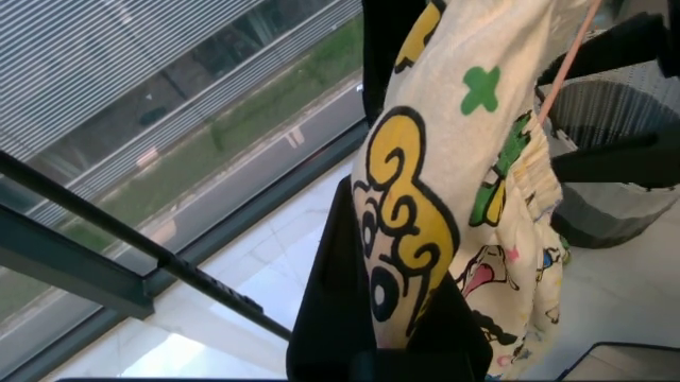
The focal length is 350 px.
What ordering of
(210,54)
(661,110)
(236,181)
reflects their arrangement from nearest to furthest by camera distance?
(661,110)
(210,54)
(236,181)

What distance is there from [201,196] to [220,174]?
0.445 feet

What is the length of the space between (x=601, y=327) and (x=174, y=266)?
108.2 cm

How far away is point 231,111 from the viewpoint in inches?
53.51

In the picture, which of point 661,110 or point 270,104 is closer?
point 661,110

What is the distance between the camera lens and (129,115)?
118.8 centimetres

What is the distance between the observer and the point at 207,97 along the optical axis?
4.195 ft

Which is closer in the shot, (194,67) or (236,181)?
(194,67)

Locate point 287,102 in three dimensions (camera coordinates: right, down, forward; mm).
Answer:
(-203, -384, 1449)

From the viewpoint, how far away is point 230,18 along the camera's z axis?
1.152m

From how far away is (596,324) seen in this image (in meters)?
0.936

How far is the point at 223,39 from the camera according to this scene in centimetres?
118.4

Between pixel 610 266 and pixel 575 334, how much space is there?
23.1 centimetres

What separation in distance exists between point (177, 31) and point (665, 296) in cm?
161.3

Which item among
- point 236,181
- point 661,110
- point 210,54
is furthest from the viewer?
point 236,181

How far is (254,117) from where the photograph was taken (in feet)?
4.656

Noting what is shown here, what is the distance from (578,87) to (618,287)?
0.601m

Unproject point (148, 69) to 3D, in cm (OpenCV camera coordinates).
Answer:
(-61.8, -41.1, 113.1)

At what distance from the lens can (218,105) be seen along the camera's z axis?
4.324ft

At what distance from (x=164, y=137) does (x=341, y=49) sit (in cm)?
78.1

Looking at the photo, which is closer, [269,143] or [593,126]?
[593,126]

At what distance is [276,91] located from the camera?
1395 millimetres

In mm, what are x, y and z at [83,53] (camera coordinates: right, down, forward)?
(-757, -423, 1027)
